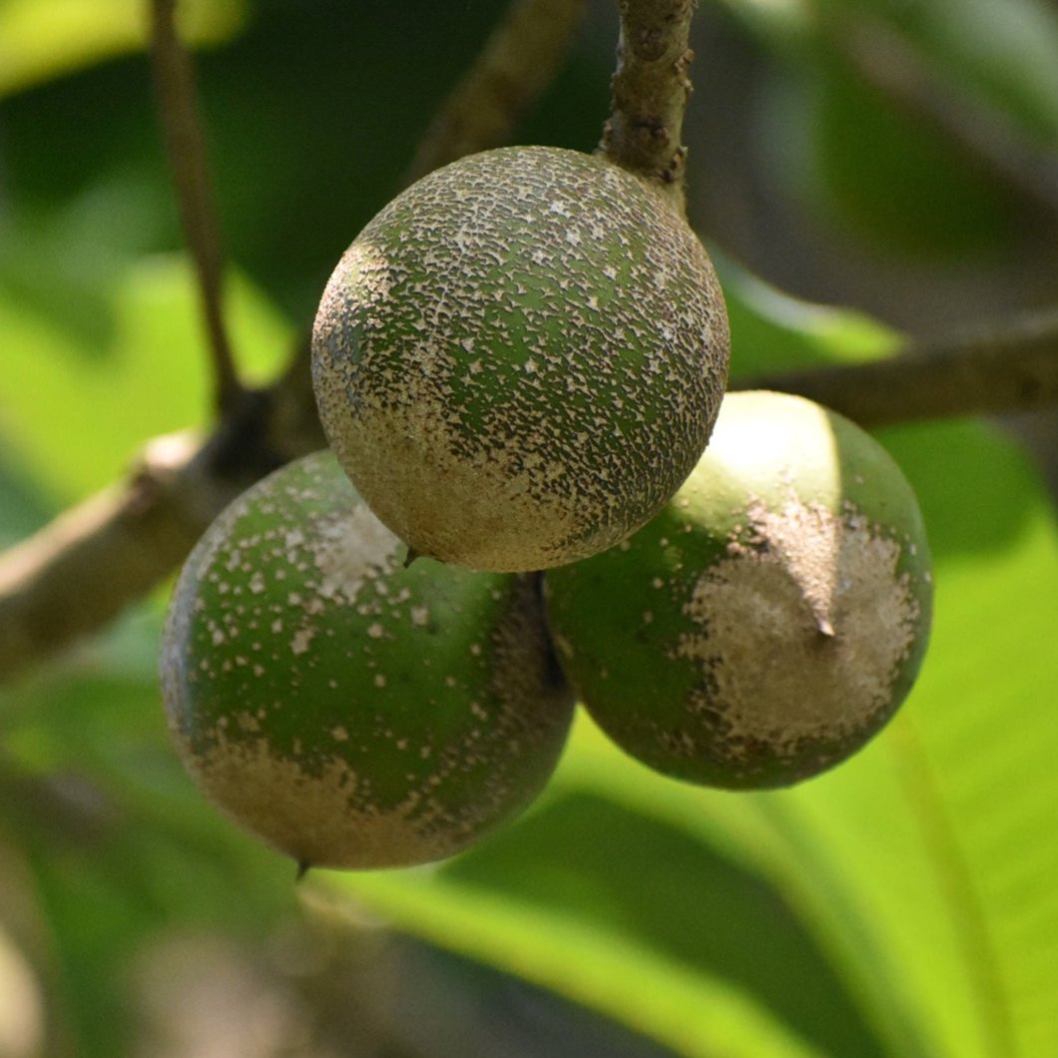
The camera's distance to the green fruit at (519, 356) comes out to 338 mm.
The depth of the spot at pixel (264, 718) is 396 mm.
The z-distance from the camera to the spot at pixel (625, 585) is 395 mm.
Relative to the camera, the spot at pixel (420, 234) sits at a depth of 346 mm.
The Euclidean distance from the green fruit at (519, 356) to the spot at pixel (264, 718) measures 90 mm.
From where the picture was taken, the spot at pixel (732, 513) is about 394 mm away.
